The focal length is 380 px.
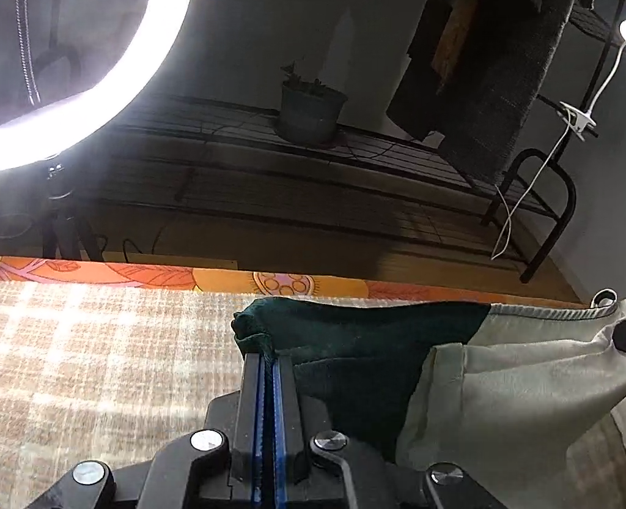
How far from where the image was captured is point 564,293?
1.23 metres

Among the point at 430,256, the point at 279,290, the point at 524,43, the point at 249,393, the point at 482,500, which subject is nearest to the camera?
the point at 482,500

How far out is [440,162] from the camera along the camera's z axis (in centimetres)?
107.0

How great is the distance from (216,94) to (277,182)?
32.2 cm

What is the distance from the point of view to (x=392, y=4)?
0.91 metres

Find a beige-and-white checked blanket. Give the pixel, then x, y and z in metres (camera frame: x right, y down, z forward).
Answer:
[19,374], at (-0.197, 0.080, 0.189)

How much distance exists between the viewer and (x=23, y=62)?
152 mm

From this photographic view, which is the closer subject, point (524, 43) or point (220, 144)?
point (524, 43)

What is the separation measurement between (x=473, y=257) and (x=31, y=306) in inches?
47.91

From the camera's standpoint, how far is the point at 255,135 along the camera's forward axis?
0.82 m

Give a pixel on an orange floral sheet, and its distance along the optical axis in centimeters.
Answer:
[117, 276], 28.5 centimeters

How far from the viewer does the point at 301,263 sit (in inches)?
35.58

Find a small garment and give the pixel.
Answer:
[478,374]

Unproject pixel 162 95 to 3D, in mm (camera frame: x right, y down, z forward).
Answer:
(-411, -457, 938)

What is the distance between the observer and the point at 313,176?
3.927 ft

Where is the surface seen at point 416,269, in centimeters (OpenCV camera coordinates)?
(29.0, 4.0, 103.5)

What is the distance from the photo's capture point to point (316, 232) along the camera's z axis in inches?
40.06

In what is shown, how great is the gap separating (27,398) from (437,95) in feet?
3.01

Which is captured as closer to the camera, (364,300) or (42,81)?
(42,81)

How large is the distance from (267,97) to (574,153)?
1.22 m
